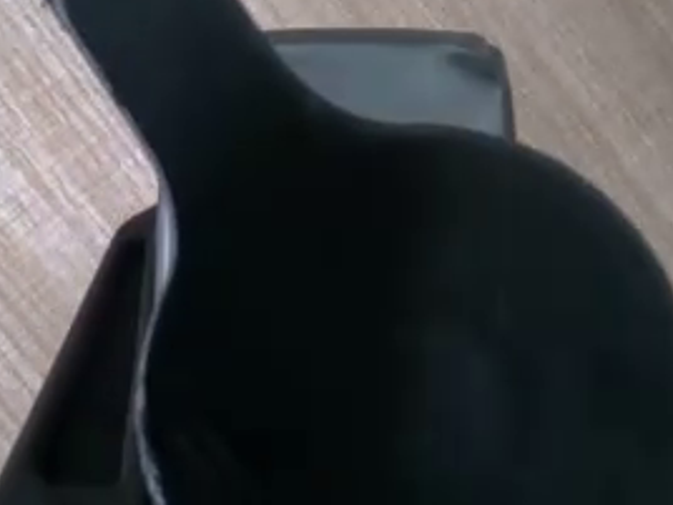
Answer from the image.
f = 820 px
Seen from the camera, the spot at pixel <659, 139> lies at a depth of 23 centimeters.
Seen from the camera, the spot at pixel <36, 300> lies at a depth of 18 centimeters.
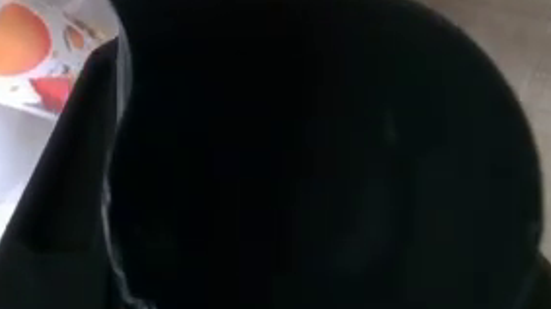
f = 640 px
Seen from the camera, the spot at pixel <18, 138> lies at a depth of 39 centimeters.
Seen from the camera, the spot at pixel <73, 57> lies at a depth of 34 centimeters.
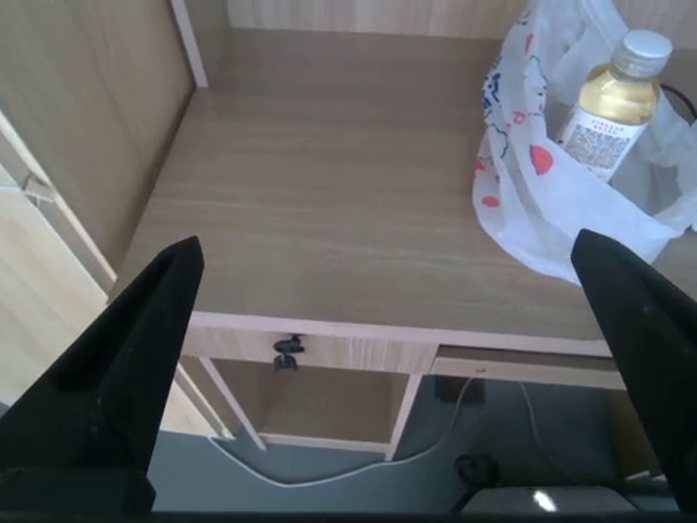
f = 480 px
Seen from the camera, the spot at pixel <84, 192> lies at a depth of 43 centimeters.
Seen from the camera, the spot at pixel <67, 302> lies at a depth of 52 centimeters.
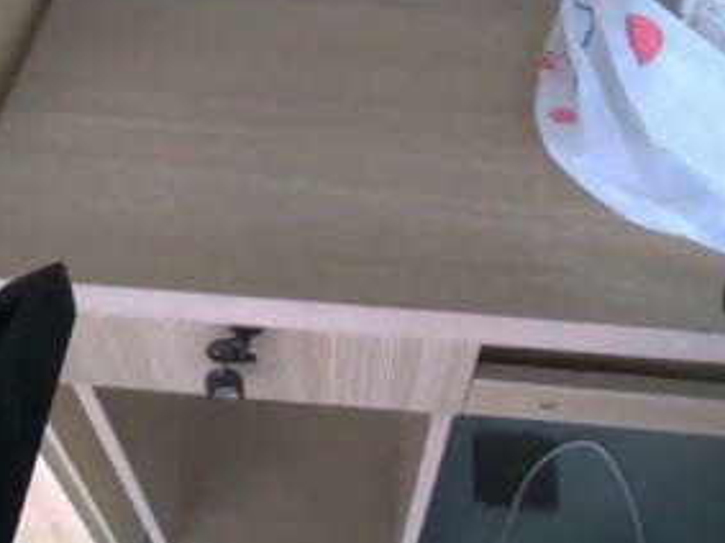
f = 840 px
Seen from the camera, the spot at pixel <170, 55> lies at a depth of 58 centimeters.
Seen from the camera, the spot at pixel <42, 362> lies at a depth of 11 centimeters.
